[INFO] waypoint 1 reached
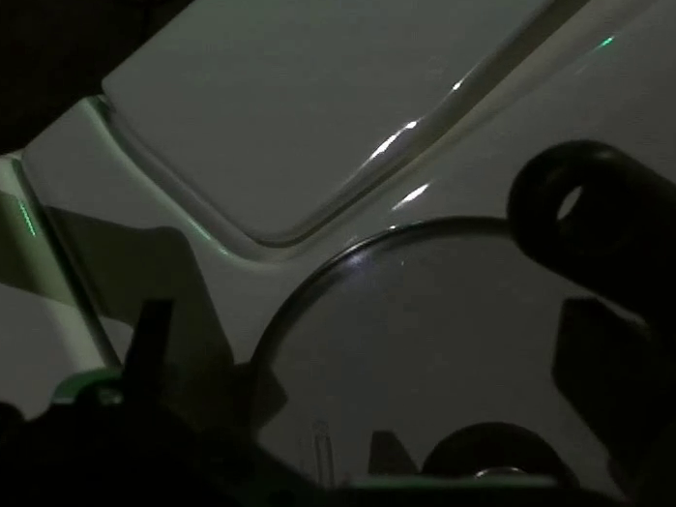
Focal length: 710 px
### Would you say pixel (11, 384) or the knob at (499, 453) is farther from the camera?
pixel (11, 384)

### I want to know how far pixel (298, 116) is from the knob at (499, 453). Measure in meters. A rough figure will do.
about 0.16 m

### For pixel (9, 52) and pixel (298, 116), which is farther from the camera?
pixel (9, 52)

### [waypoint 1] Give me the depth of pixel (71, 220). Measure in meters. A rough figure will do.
about 0.35 m

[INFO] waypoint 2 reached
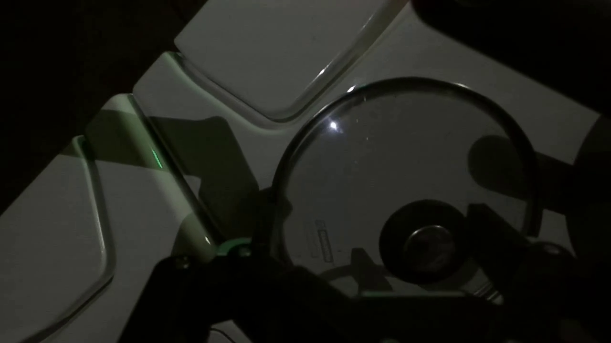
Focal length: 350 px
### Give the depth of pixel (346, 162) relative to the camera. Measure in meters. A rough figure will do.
about 0.25 m

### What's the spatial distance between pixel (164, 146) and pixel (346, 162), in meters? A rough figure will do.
about 0.16 m

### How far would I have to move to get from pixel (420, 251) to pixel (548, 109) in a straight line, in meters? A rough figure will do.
about 0.13 m

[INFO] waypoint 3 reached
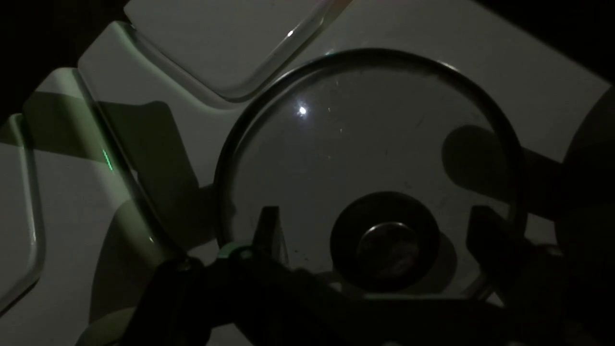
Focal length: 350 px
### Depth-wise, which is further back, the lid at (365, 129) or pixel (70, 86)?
pixel (70, 86)

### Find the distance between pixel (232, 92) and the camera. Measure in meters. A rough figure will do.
about 0.23 m

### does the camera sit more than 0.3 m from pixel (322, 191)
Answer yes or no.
no

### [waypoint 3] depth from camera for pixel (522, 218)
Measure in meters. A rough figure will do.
about 0.21 m

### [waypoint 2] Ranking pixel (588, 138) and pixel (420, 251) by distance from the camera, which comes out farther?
pixel (588, 138)

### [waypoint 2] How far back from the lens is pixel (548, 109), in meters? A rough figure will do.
about 0.23 m

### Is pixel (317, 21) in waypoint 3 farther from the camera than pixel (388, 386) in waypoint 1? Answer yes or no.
no

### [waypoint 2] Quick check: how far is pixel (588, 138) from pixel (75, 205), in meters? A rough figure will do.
about 0.40 m

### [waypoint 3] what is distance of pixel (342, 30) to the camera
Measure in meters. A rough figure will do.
about 0.22 m

